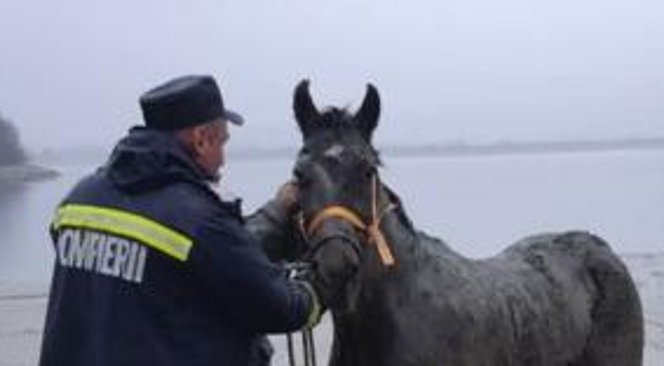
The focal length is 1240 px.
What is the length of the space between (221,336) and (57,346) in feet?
1.33

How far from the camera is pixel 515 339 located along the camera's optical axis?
13.8 feet

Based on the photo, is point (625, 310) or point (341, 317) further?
point (625, 310)

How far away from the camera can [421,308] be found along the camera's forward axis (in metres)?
3.87

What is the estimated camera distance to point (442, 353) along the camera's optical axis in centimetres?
389

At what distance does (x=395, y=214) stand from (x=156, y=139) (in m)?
1.11

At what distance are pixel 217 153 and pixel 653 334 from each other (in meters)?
6.43

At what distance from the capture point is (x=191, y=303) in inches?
114

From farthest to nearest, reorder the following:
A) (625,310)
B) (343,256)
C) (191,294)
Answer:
(625,310), (343,256), (191,294)

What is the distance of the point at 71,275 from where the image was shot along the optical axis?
2.97 meters

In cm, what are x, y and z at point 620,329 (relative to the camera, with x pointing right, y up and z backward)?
(112, -57, -476)

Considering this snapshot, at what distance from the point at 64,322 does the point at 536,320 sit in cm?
192

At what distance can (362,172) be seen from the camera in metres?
3.60

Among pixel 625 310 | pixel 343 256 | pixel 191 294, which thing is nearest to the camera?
pixel 191 294

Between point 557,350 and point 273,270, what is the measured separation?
183cm

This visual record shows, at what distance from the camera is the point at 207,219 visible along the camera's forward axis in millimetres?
2843

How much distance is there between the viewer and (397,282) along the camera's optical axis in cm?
383

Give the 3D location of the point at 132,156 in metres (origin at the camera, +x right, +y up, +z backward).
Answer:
(-0.46, 0.06, -2.95)

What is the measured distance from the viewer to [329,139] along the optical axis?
362 centimetres

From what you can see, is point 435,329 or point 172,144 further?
point 435,329

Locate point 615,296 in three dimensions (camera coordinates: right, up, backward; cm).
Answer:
(110, -44, -475)

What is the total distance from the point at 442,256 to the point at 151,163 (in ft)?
4.65

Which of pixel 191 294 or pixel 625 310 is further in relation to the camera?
pixel 625 310
